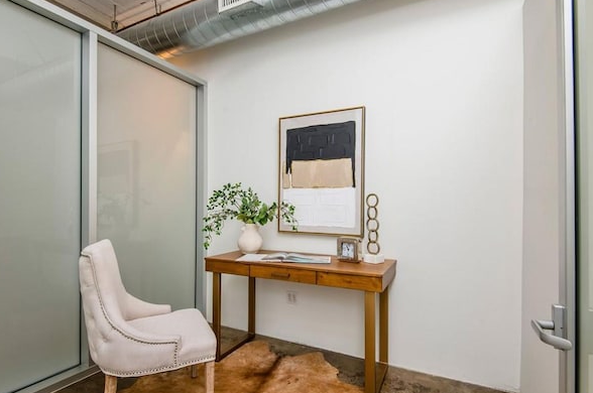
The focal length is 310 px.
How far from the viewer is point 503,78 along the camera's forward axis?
2014mm

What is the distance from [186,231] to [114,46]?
1.59m

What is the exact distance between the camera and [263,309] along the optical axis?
9.18ft

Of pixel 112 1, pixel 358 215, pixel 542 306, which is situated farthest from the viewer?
pixel 112 1

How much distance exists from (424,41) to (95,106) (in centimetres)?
231

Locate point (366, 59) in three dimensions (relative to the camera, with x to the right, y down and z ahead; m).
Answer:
(0.54, -1.04, 2.43)

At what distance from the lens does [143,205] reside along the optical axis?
2.54 metres

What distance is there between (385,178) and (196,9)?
79.0 inches

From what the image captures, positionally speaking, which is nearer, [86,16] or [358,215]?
[358,215]

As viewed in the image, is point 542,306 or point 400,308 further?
point 400,308

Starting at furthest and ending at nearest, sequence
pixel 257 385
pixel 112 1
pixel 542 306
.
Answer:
pixel 112 1, pixel 257 385, pixel 542 306

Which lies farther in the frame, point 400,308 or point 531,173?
point 400,308

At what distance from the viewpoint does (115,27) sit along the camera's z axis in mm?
3131

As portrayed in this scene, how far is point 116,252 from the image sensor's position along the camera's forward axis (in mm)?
2329

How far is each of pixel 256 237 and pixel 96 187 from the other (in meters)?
1.18

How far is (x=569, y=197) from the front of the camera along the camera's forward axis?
2.51 feet

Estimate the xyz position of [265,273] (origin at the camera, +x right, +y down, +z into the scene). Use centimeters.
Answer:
(-21, 53, 215)

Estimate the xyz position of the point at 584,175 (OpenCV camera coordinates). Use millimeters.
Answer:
(688, -49, 754)

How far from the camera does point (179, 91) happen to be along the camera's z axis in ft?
9.52

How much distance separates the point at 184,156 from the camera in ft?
9.66

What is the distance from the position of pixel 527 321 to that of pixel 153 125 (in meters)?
2.96

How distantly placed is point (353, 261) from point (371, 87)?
1.31m

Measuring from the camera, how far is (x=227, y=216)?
2.80m
